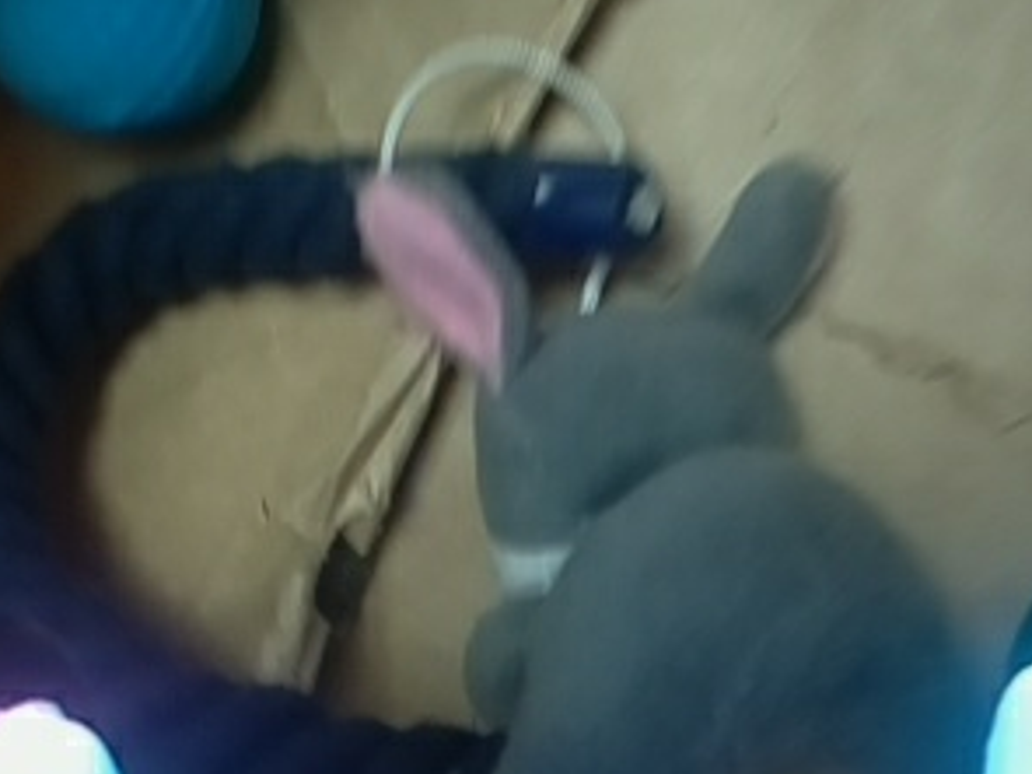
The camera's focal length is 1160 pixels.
Based on the photo, the length of the pink inner ear is estimated at 1.0 inches.
